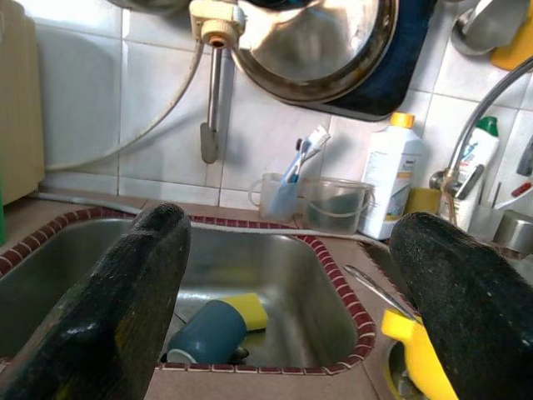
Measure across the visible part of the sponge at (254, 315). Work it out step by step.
Physical size ≈ 7.5 cm
Edge pixels: (237, 296), (265, 327)
Apparent size = √((265 − 237)² + (327 − 296)²) = 42 px
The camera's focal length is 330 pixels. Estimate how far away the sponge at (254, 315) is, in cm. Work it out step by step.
Depth = focal length × physical size ÷ apparent size = 330 × 7.5 ÷ 42 = 58.9 cm
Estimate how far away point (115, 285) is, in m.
0.061
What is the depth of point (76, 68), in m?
0.575
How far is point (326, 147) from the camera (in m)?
0.667
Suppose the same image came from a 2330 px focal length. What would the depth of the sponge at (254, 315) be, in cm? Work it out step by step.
Depth = focal length × physical size ÷ apparent size = 2330 × 7.5 ÷ 42 = 416.1 cm
